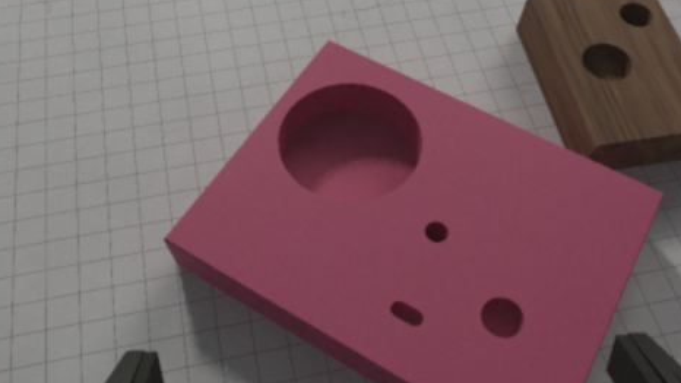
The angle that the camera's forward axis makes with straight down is 31°.
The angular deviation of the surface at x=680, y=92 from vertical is 90°.
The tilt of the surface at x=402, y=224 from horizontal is 0°.
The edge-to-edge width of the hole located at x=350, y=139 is 2 inches.
